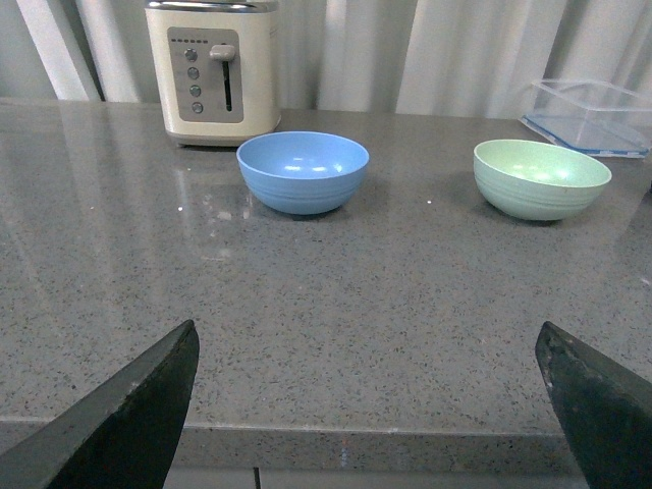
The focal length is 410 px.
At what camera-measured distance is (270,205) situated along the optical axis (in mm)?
405

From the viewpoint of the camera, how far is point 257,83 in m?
0.52

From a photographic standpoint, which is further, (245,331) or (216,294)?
(216,294)

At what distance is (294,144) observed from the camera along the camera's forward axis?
0.47 m

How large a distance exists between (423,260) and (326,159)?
182 mm

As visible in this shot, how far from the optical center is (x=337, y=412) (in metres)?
0.23

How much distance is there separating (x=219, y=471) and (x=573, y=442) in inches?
8.28

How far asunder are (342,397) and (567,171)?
15.49 inches

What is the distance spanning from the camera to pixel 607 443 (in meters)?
0.08

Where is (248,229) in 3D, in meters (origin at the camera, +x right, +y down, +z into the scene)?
(-0.075, -0.020, 0.394)

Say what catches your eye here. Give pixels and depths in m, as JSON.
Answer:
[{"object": "cream rectangular toaster", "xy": [212, 71], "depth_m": 0.501}, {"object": "grey speckled tabletop", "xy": [326, 307], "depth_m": 0.304}]

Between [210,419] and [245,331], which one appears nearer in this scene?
[210,419]

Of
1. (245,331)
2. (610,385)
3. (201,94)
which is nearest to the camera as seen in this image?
(610,385)

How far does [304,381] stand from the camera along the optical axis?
0.807 feet

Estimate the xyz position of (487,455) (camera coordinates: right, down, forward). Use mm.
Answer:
(92, 116, 229)

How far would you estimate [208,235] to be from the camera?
0.38 metres

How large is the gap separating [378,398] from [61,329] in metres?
0.22

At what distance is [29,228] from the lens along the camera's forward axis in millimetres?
380
